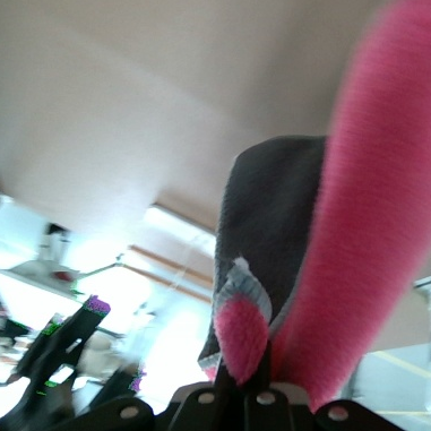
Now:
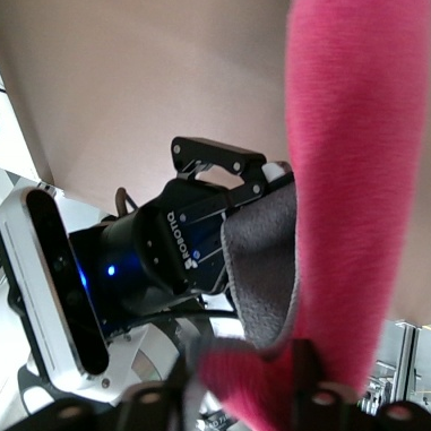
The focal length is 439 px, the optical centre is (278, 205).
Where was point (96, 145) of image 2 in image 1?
[52, 158]
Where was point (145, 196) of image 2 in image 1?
[98, 212]
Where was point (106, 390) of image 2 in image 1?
out of view
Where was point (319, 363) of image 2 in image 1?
moved
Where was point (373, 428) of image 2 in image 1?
on the gripper
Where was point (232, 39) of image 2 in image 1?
[200, 77]
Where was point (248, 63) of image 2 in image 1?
[214, 101]
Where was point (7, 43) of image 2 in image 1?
out of view
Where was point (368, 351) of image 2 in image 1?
moved
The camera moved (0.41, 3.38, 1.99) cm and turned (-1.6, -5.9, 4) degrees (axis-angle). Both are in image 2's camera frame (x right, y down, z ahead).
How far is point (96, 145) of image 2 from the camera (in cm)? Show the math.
Same point in image 1: (52, 158)
Lens distortion: small
With the camera's turn undone = (52, 158) rotated by (1.6, 5.9, -4) degrees = (103, 162)
Disparity in y = 162 − 145 = 17 px
Pixels from centre = 162 − 205 = -43 px
Depth = (focal length × move down − pixels from centre × move ahead) / disparity = (439 × 3.38 − (-43) × 1.99) / 17 = (1483.82 − (-85.57)) / 17 = 1569.39 / 17 = 92.3 cm
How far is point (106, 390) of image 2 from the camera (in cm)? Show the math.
Same point in image 1: out of view, so can't triangulate
Estimated depth ≈ 26.9 cm
